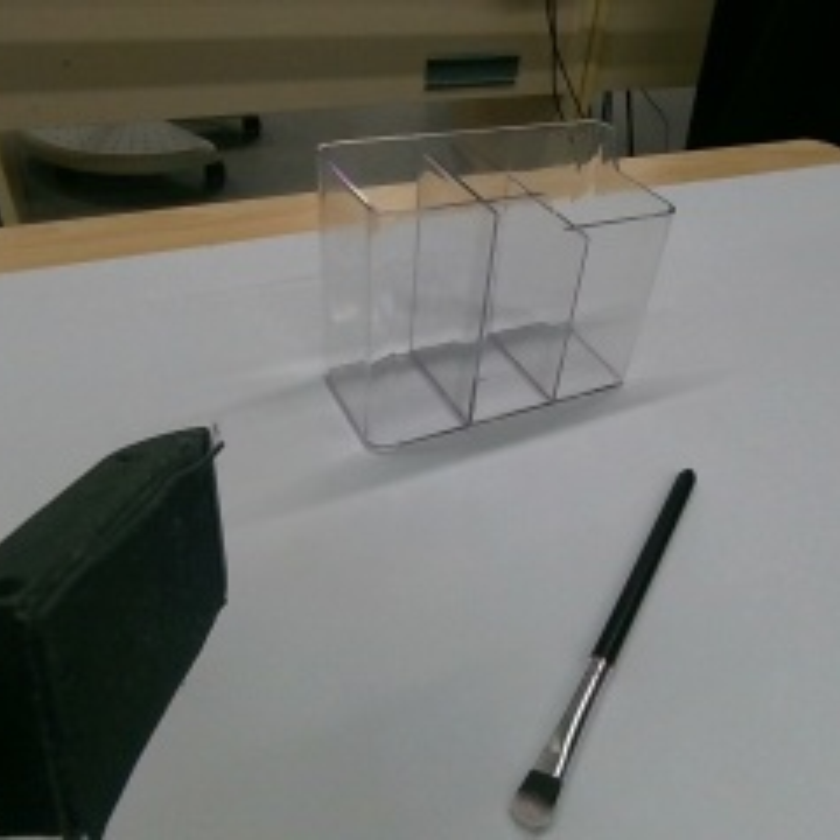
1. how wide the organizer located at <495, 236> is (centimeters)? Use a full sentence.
The breadth of the organizer located at <495, 236> is about 13.1 cm.
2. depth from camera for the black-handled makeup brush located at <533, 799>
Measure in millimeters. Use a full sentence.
The range from the camera to the black-handled makeup brush located at <533, 799> is 198 mm.
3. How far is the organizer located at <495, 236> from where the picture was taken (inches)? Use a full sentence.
Measured from the camera, the organizer located at <495, 236> is 10.1 in away.
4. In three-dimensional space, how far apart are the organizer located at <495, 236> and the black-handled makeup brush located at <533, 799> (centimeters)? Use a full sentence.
The 3D distance between the organizer located at <495, 236> and the black-handled makeup brush located at <533, 799> comes to 17.2 cm.
